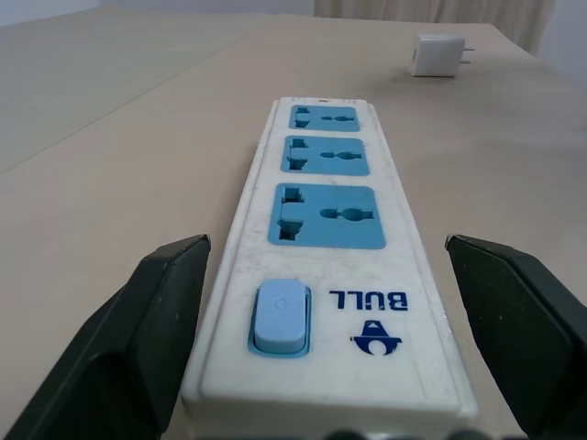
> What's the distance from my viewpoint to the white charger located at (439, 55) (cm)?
Seen from the camera, the white charger located at (439, 55) lies at a depth of 34.2 centimetres.
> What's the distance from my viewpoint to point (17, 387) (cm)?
Seen from the camera, point (17, 387) lies at a depth of 11.0 centimetres.
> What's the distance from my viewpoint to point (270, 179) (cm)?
Seen from the camera, point (270, 179) lies at a depth of 13.2 centimetres.
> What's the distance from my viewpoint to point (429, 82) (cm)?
Seen from the camera, point (429, 82) lies at a depth of 35.0 centimetres.
